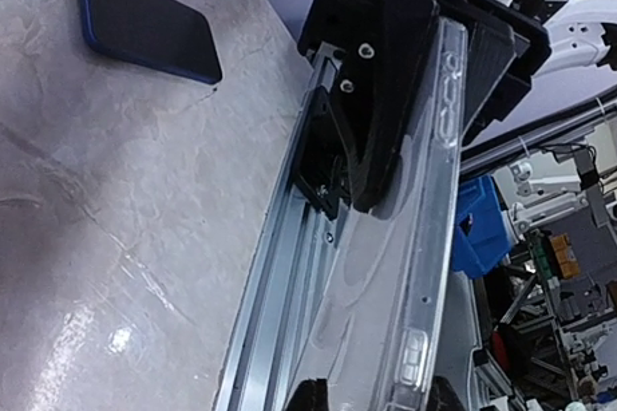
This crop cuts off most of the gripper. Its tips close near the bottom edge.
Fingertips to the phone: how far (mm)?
The fingertips are 294 mm from the phone.
